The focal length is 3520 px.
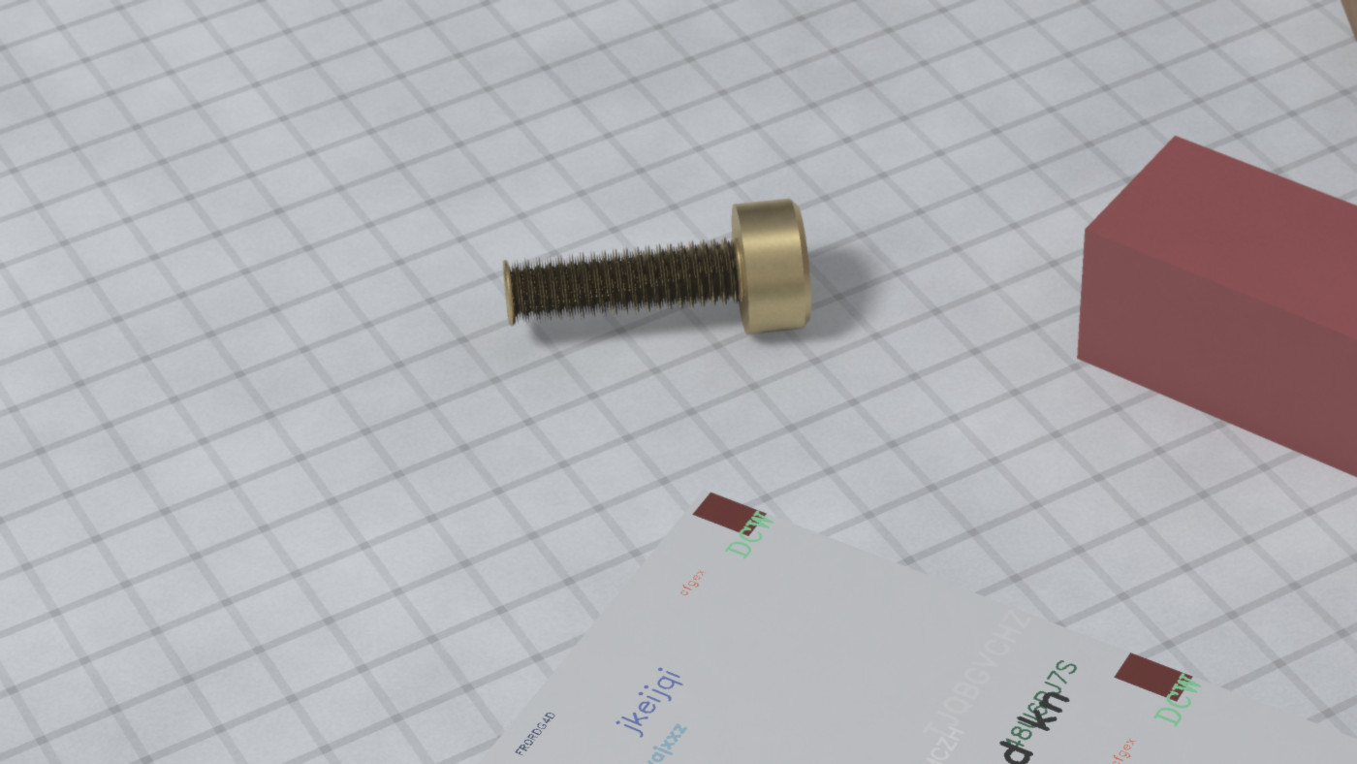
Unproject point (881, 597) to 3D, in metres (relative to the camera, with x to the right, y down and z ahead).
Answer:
(0.042, 0.044, 0.722)

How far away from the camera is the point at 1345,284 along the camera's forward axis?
76.8cm

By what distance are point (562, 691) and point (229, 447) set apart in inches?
5.10

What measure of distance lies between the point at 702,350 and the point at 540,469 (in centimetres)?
5.3

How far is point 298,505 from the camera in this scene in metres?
0.782

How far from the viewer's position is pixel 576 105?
887 millimetres

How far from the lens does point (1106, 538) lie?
0.766 m

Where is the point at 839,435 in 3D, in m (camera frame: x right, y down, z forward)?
(0.036, 0.012, 0.794)

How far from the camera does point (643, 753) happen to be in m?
0.692

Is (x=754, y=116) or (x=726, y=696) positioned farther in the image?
(x=754, y=116)

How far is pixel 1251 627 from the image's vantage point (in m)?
0.745

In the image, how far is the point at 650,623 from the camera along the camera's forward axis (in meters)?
0.719

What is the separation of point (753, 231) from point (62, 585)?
17.4 centimetres

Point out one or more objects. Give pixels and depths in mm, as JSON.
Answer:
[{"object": "bolt", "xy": [690, 272], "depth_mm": 808}]

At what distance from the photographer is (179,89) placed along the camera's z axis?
0.897 metres

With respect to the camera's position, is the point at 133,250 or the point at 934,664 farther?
the point at 133,250

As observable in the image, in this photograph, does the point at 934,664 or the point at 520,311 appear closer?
the point at 934,664

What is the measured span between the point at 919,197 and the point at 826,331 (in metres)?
0.054
